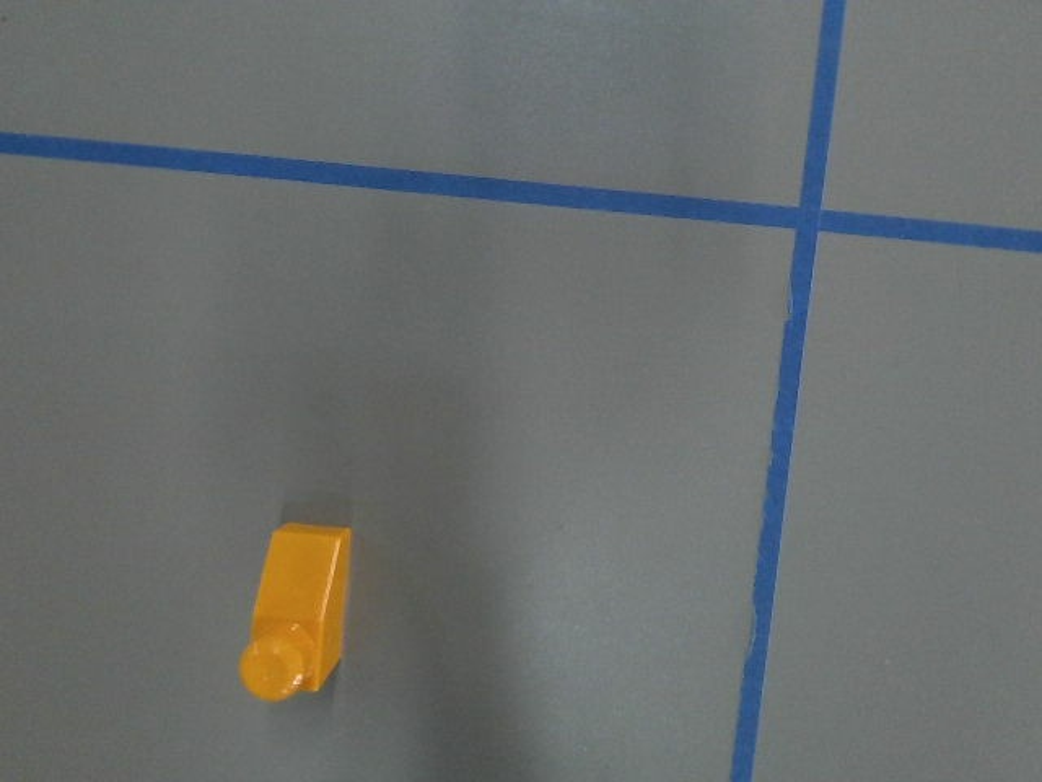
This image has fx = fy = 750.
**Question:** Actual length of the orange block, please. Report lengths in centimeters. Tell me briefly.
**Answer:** Roughly 7.3 centimetres at its longest.

